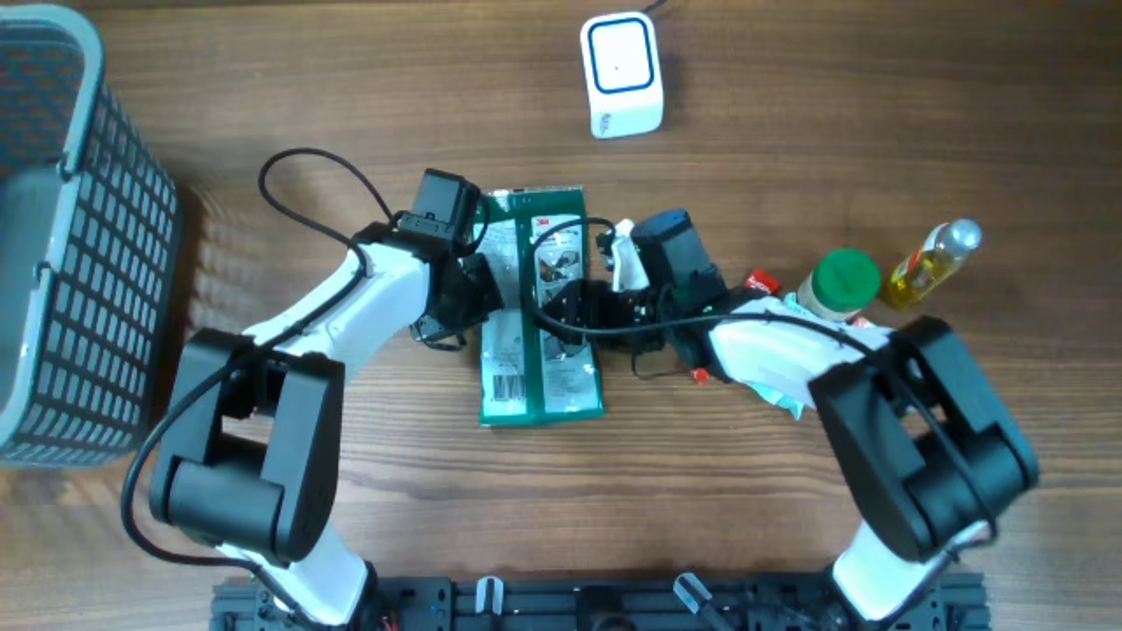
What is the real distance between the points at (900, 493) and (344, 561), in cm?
42.7
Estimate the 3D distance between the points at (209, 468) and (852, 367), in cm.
39.1
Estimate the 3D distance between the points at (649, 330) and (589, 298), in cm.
7.0
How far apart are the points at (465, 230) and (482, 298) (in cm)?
10.0
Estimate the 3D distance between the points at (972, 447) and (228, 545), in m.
0.464
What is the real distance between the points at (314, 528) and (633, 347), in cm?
43.0
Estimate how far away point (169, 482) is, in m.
0.468
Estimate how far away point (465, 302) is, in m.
0.802
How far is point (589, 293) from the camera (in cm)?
81.7
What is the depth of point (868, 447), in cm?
47.0
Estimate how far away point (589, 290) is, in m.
0.817
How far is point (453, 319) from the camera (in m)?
0.816
